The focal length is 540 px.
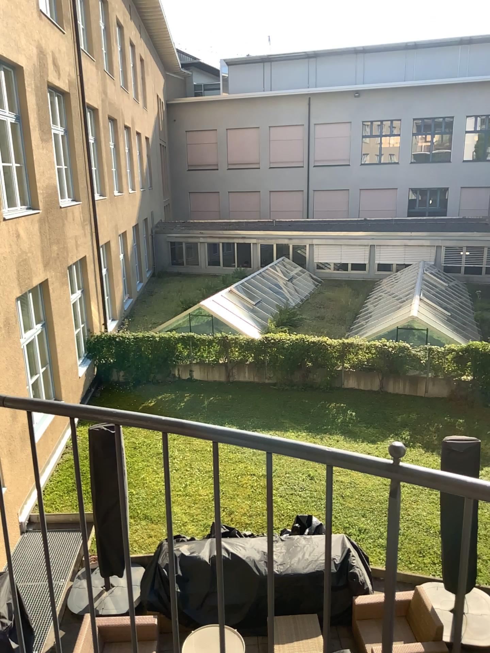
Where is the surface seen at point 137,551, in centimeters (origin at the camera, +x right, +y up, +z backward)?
(-27, -56, -135)

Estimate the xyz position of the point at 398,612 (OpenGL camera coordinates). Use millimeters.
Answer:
(298, -564, -1064)

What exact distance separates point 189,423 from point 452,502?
54cm

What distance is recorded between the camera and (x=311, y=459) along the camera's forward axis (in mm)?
1064

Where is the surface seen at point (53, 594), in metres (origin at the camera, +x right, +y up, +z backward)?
(-0.51, -0.72, -1.44)

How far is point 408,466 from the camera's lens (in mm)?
976

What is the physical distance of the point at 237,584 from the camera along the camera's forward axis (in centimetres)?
123

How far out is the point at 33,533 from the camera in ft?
4.86

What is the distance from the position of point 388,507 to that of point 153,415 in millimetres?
565

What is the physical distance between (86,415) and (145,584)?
440mm

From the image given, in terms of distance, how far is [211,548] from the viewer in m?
1.25

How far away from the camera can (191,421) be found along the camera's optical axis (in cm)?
121

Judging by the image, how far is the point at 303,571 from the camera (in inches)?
45.7

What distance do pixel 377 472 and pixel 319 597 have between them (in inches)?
13.1

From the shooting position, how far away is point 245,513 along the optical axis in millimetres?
1218

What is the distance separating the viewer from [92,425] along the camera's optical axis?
50.9 inches
